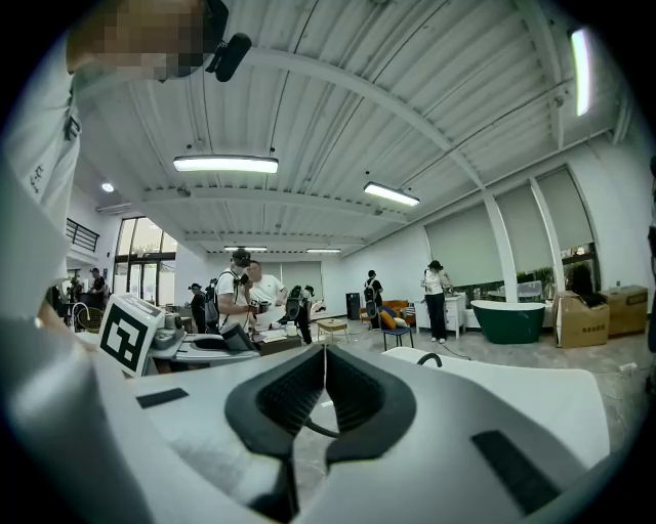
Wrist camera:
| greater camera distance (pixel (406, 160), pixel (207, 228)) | Pixel (207, 228) |
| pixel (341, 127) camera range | 1.32 metres |
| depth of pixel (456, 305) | 2.29 metres |
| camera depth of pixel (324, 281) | 5.20 metres |
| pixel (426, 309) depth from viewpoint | 2.88 metres |
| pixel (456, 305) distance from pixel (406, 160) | 2.57 metres |
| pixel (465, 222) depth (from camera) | 2.55 metres |
